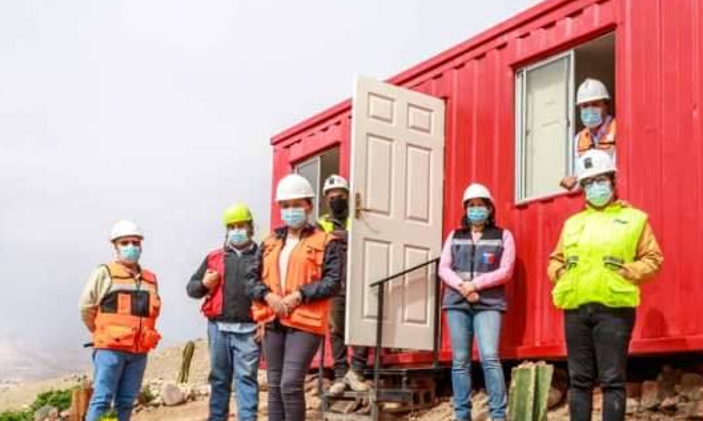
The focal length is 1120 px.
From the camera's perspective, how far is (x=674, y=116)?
25.0 ft

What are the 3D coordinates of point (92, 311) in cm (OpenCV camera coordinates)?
(-185, 72, 817)

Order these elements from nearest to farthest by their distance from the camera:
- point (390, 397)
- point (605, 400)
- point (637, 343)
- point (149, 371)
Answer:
point (605, 400) → point (637, 343) → point (390, 397) → point (149, 371)

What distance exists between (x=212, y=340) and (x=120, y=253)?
1069 millimetres

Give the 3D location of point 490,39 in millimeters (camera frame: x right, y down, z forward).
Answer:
(1194, -1469, 9533)

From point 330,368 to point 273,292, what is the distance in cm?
454

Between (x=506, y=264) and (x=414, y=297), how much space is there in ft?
5.26

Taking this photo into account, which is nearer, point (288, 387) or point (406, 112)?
point (288, 387)

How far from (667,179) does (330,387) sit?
3683mm

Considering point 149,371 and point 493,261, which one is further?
point 149,371

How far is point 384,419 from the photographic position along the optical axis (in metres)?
9.22

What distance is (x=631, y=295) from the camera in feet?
21.2

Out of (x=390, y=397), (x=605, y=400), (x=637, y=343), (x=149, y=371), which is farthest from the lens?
(x=149, y=371)

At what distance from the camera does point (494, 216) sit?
29.1 ft

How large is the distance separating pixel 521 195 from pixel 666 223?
5.72ft

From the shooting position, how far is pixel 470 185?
346 inches

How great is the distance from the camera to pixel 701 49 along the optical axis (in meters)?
7.47

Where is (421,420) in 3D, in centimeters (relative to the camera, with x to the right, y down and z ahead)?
(57, 170, 911)

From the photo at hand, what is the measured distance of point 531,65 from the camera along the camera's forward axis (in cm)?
912

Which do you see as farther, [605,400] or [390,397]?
[390,397]

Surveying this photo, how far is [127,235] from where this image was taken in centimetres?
831

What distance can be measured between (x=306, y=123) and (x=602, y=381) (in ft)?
22.5

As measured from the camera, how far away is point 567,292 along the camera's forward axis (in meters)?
6.60
